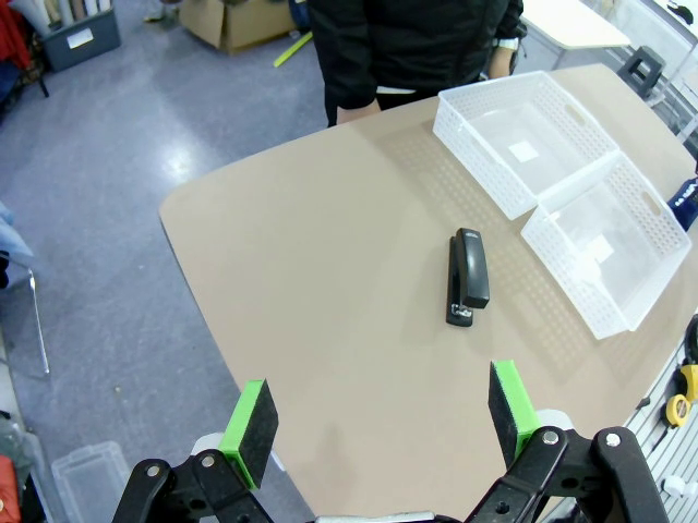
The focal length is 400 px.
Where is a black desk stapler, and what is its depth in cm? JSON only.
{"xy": [469, 282], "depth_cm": 42.1}
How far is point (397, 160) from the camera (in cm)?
56.1
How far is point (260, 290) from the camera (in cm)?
44.5
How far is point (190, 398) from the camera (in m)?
1.186
